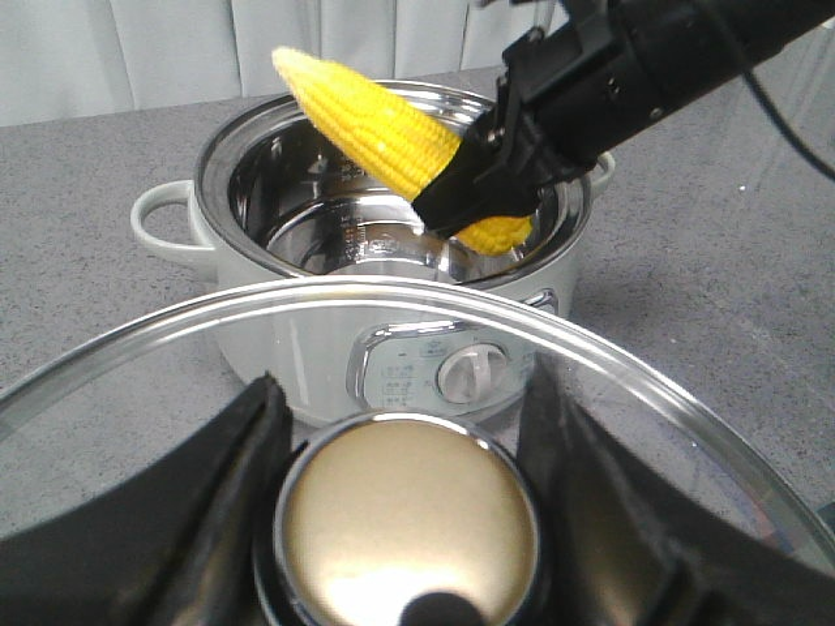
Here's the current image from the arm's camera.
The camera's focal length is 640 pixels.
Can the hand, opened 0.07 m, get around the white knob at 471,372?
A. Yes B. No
A. Yes
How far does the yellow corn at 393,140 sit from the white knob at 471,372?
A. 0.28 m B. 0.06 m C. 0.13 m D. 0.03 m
C. 0.13 m
